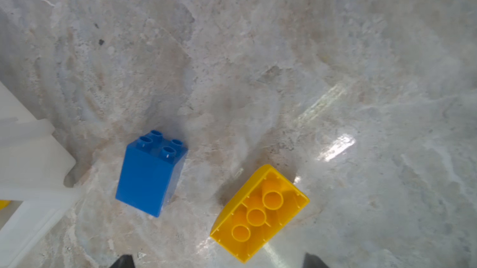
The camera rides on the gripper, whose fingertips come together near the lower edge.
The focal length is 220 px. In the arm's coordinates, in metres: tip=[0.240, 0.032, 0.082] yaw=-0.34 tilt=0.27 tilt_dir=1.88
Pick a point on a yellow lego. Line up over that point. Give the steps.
Yellow lego: at (267, 202)
Going straight down, the gripper lands at: (237, 204)
Gap right in the picture ≈ 0.020 m
Gap up in the picture ≈ 0.004 m
Picture right, in the arm's axes = (cos(yaw), sin(yaw)) = (cos(-0.34), sin(-0.34)) = (0.943, -0.333)
Picture up, in the arm's axes = (-sin(yaw), cos(yaw)) = (0.333, 0.943)
Move = gap right · picture right + gap up · picture up = 0.020 · (0.943, -0.333) + 0.004 · (0.333, 0.943) = (0.020, -0.003) m
Goal = tip + move = (0.240, 0.032) + (0.020, -0.003) = (0.260, 0.029) m
Distance to move = √(0.020² + (-0.003)²) = 0.02022 m
Lined up already (within 0.02 m)? 0.02022 ≥ 0.02, so no
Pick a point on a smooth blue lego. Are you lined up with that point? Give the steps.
Smooth blue lego: at (154, 157)
Going straight down, the gripper lands at: (237, 204)
Gap right in the picture ≈ -0.050 m
Gap up in the picture ≈ 0.033 m
Picture right, in the arm's axes = (cos(yaw), sin(yaw)) = (cos(-0.34), sin(-0.34)) = (0.943, -0.333)
Picture up, in the arm's axes = (-sin(yaw), cos(yaw)) = (0.333, 0.943)
Move = gap right · picture right + gap up · picture up = -0.050 · (0.943, -0.333) + 0.033 · (0.333, 0.943) = (-0.036, 0.048) m
Goal = tip + move = (0.240, 0.032) + (-0.036, 0.048) = (0.204, 0.080) m
Distance to move = √((-0.036)² + 0.048²) = 0.060 m
Lined up (within 0.02 m)? 0.060 ≥ 0.02, so no
